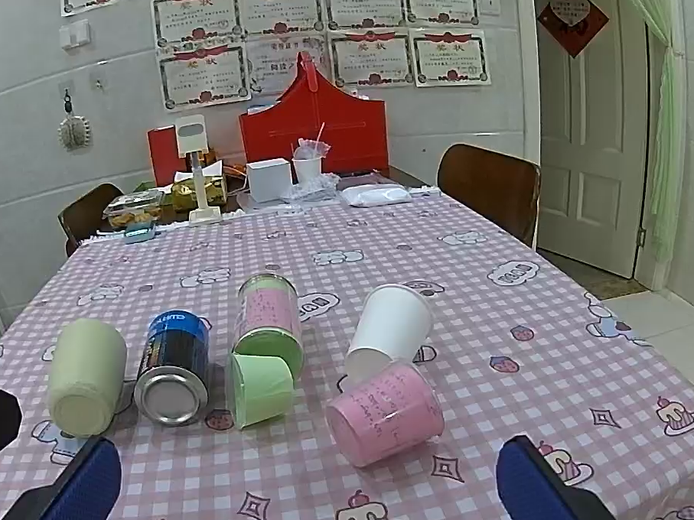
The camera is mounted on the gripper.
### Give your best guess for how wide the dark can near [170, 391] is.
approx. 59 mm

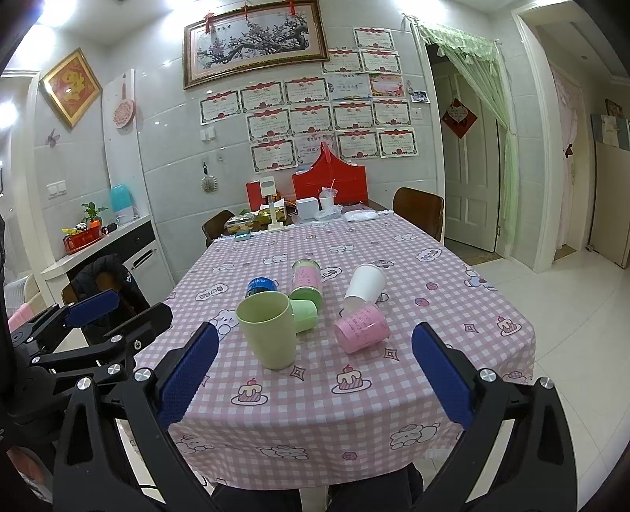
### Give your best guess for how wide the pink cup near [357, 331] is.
approx. 78 mm

